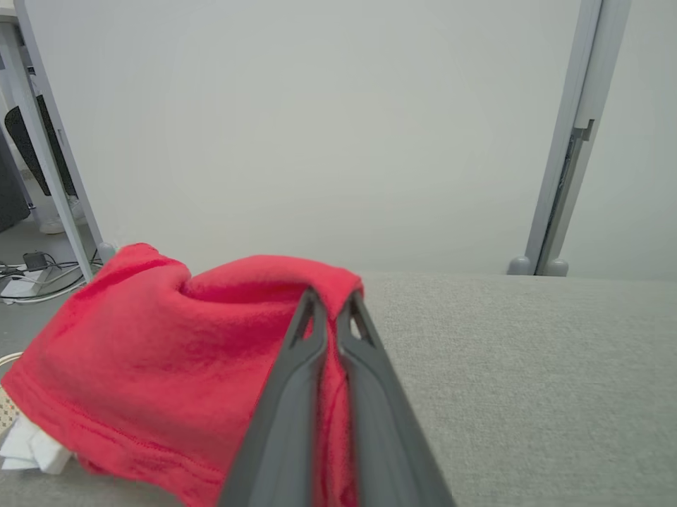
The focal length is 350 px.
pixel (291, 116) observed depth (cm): 66
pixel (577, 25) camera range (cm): 53
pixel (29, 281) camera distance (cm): 117
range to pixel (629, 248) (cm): 66
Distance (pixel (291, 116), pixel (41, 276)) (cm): 118
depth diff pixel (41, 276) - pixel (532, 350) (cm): 94
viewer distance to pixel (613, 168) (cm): 61
